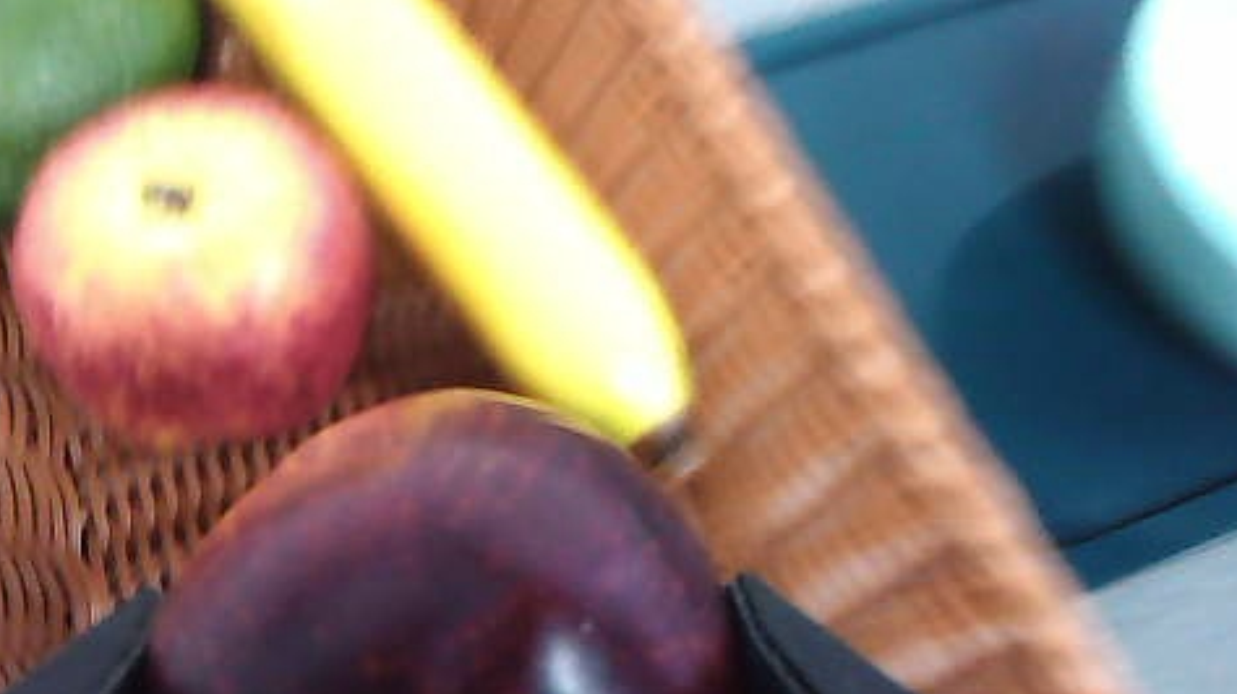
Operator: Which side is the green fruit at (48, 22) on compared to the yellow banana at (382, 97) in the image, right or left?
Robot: left
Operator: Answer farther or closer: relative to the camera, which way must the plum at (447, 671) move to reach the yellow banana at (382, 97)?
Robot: farther
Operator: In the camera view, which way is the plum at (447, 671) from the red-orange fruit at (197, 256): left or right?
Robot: right
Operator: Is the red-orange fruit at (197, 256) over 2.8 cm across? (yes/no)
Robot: yes
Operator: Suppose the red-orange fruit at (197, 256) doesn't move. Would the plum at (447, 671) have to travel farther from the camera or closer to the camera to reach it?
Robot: farther
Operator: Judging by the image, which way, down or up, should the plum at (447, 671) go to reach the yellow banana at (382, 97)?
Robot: up
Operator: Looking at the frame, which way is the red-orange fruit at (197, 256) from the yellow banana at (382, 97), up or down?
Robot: down
